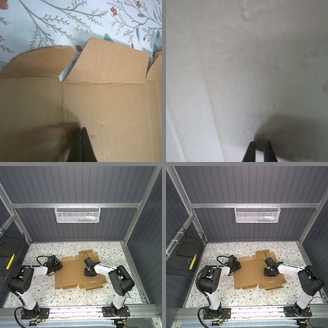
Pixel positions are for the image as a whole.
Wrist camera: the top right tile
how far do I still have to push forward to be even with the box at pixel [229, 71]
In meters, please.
Approx. 0.024 m.
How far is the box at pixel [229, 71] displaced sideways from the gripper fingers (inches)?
It's 1.0 in to the left.
